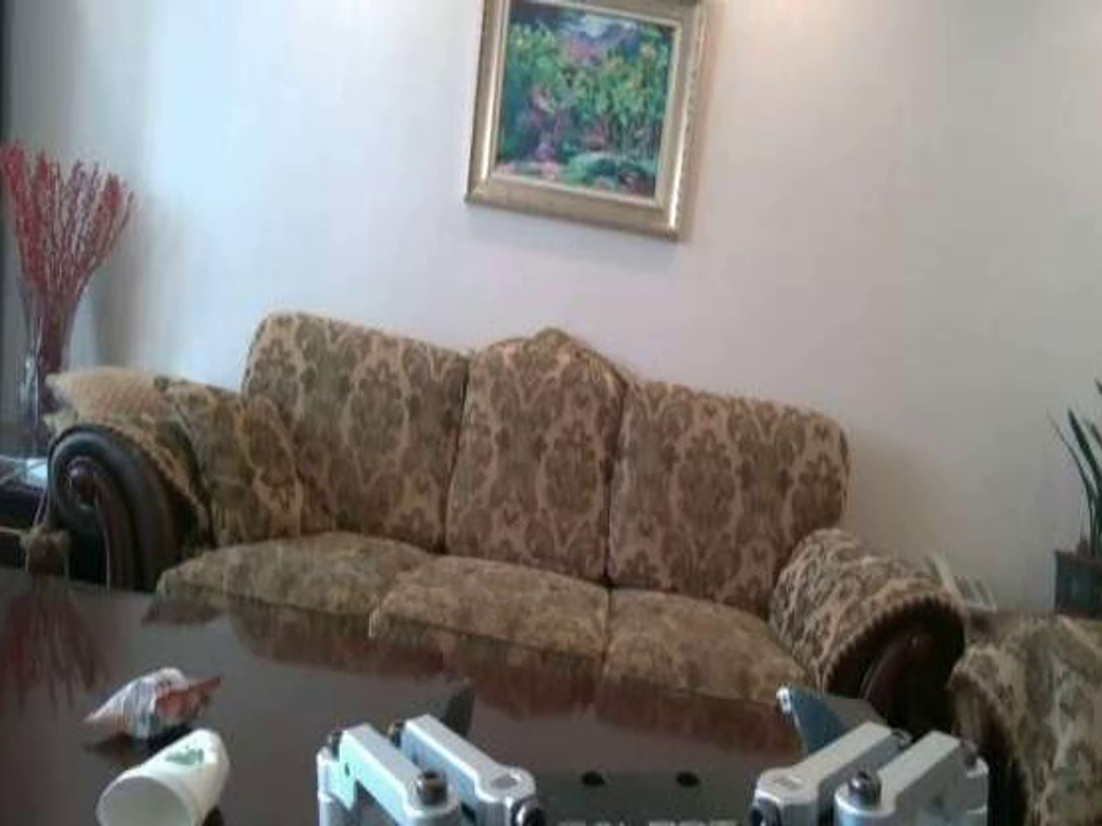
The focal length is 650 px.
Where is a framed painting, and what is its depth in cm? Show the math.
Location: (588, 84)
Opposite edges: (477, 101), (694, 120)
Size in the image = sqrt((694 - 477)**2 + (120 - 101)**2) = 218 px
Physical size ~ 80.7 cm
Depth = focal length * physical size / size in the image = 650 * 80.7 / 218 = 240.6 cm
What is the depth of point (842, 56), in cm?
234.5
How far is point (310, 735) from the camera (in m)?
0.82
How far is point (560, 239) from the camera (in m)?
2.44
